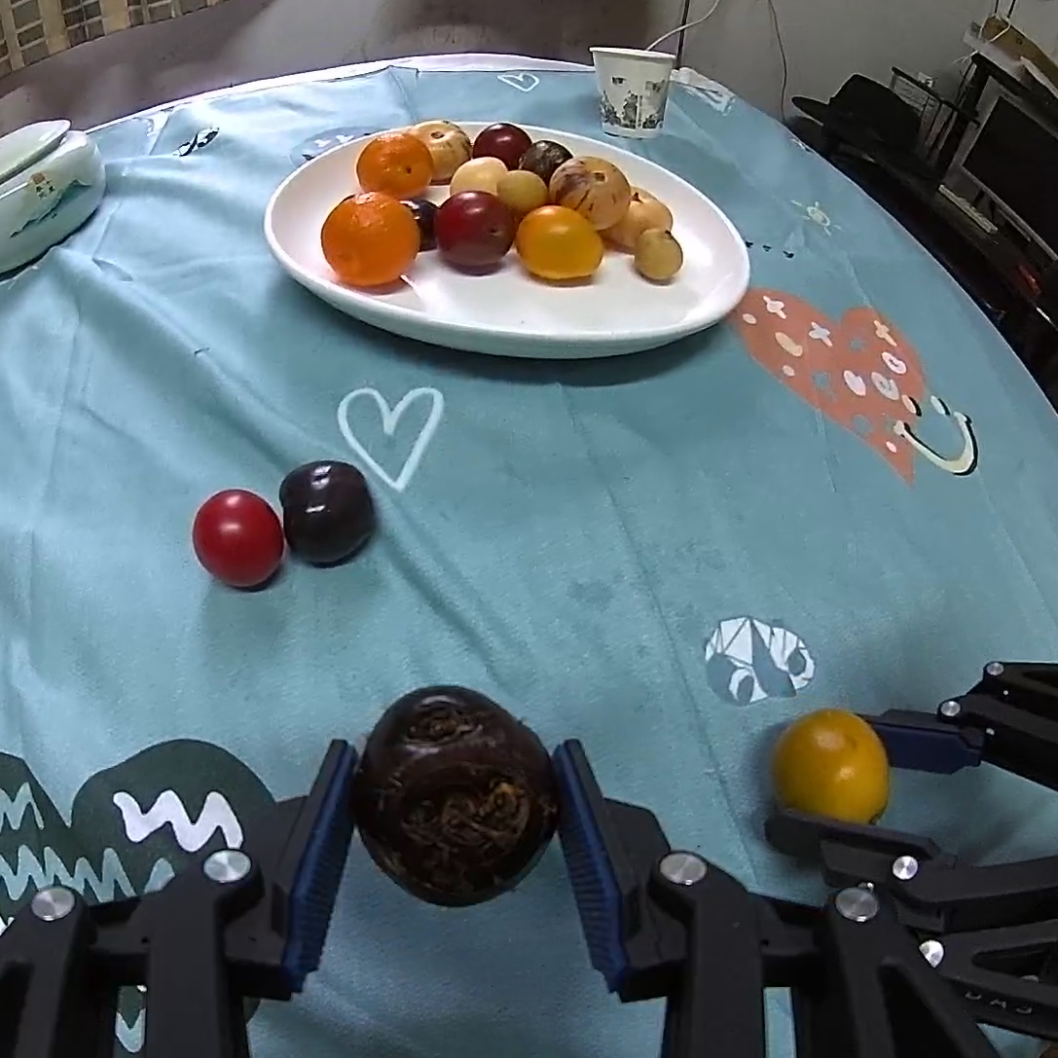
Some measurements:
Question: If a robot misplaced the paper cup near [644, 114] onto the dark fruit near [455, 803]'s location, which direction in the image fixes it, left or right?
Answer: right

Question: If the aim is to nudge the dark fruit near [455, 803] so it ends up further from the paper cup near [644, 114], should the gripper contact the dark fruit near [455, 803] on its right or left side from the camera's perspective?
Answer: right

Question: To blur out the orange near [828, 759] for privacy, which half of the image can stay sharp, left or right?
Answer: left

